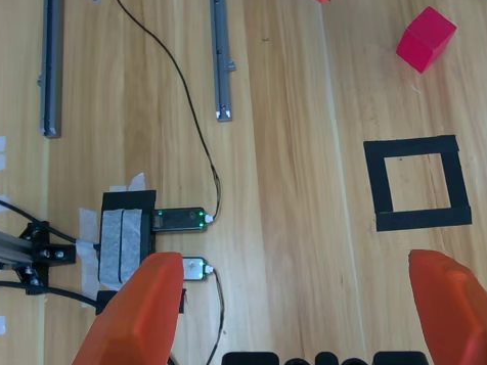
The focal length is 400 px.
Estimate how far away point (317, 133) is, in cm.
44.1
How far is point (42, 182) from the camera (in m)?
0.426
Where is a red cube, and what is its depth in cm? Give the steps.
Pixel: (428, 35)
Endpoints: (409, 26), (441, 52)
Apparent size = √((441 - 409)² + (52 - 26)²) = 41 px
Physical size ≈ 4.5 cm
Depth = focal length · physical size / apparent size = 400 · 4.5 / 41 = 43.9 cm
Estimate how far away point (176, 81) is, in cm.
45.2
